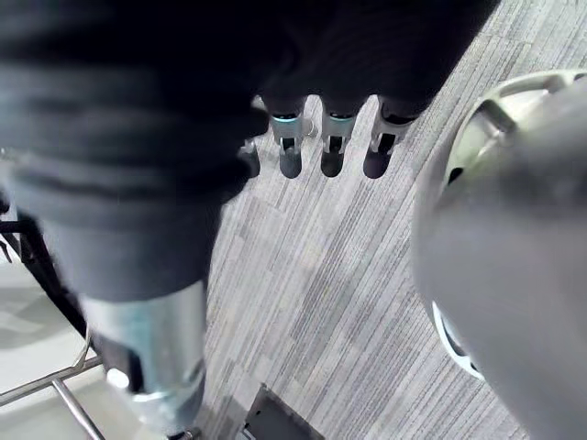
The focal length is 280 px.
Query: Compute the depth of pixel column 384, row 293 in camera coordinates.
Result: 0.602 m
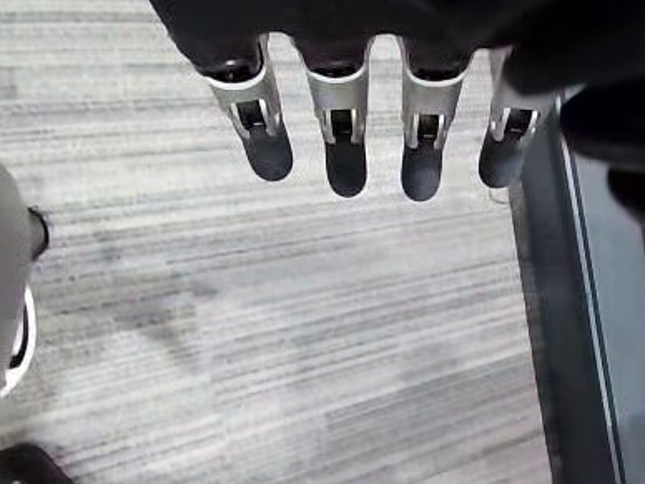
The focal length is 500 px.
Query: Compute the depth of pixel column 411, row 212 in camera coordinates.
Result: 0.678 m
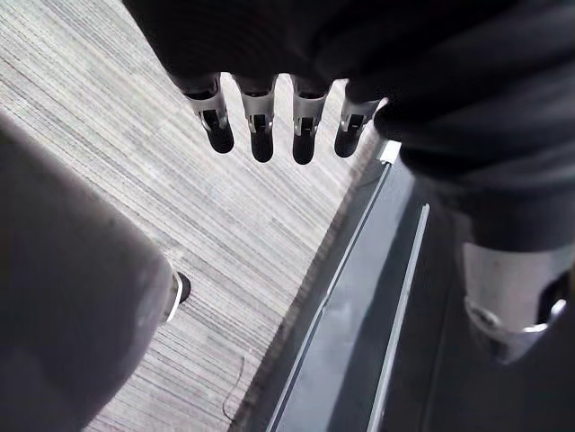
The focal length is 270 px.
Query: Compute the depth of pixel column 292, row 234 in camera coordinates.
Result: 0.661 m
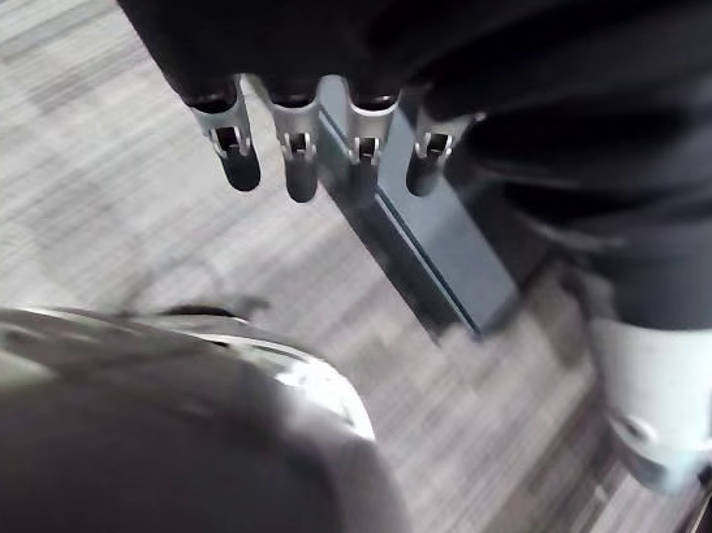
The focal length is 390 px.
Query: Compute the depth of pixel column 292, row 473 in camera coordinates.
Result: 0.159 m
